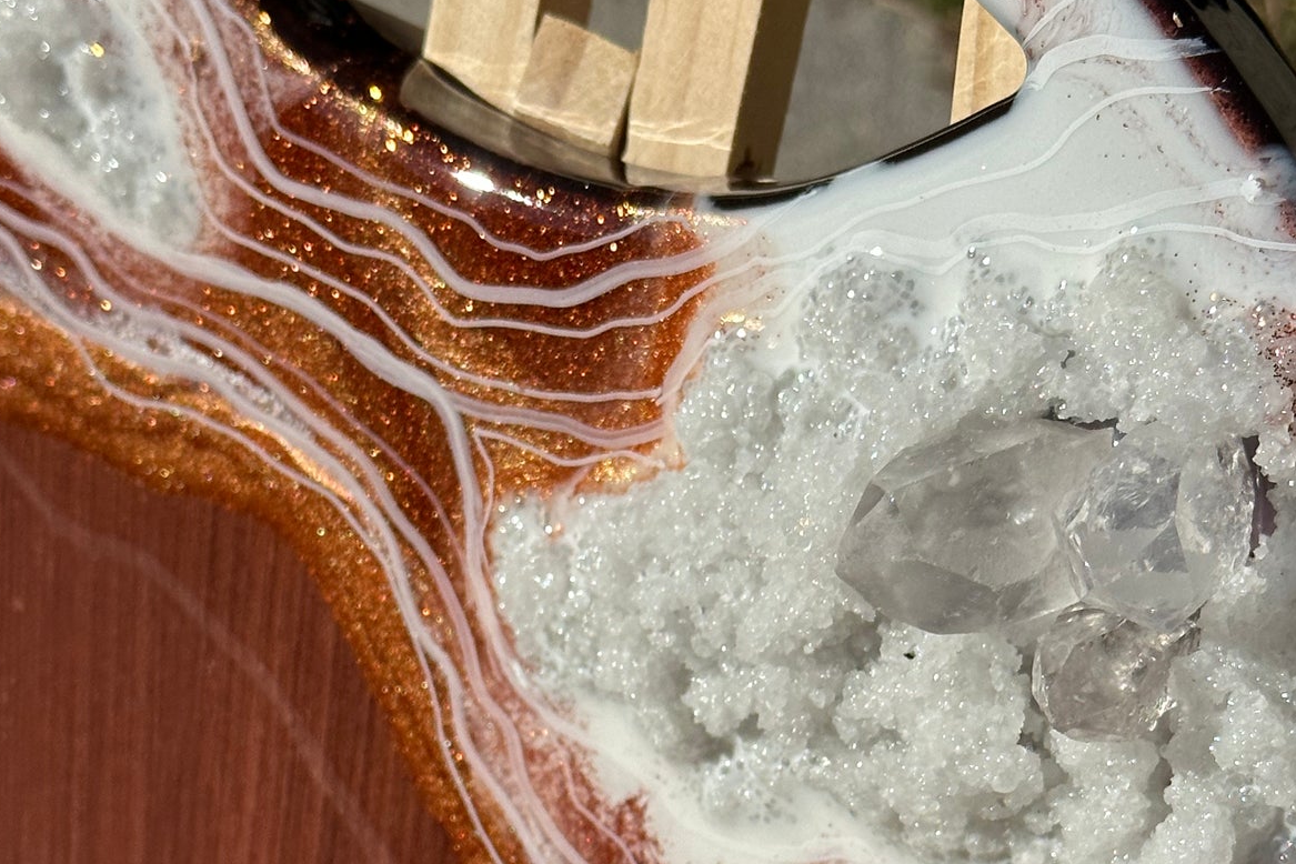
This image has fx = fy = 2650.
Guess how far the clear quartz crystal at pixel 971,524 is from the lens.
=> I'd say 33.9 centimeters.
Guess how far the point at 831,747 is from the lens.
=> I'd say 36.1 centimeters.
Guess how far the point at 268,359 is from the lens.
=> I'd say 38.7 centimeters.
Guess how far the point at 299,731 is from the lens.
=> I'd say 39.4 centimeters.
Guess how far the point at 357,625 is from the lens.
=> I'd say 38.8 centimeters.
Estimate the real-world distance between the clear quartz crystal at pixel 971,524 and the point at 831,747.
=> That's roughly 4.0 centimeters.
